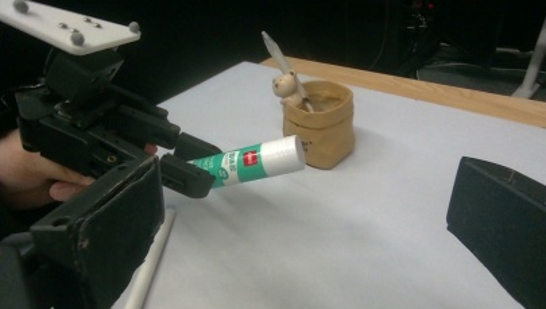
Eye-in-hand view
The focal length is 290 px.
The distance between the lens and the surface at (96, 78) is 19.0 cm.
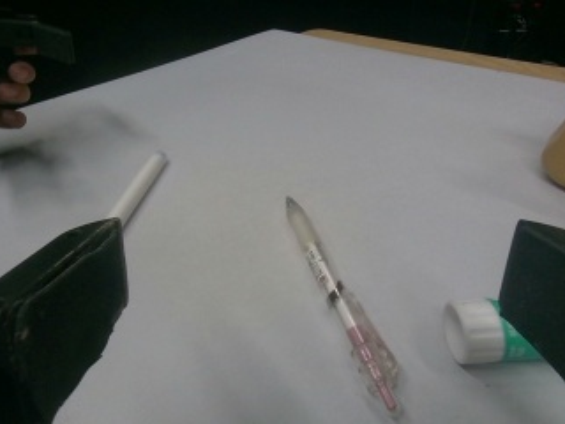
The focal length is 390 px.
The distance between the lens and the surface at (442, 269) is 20.3 cm.
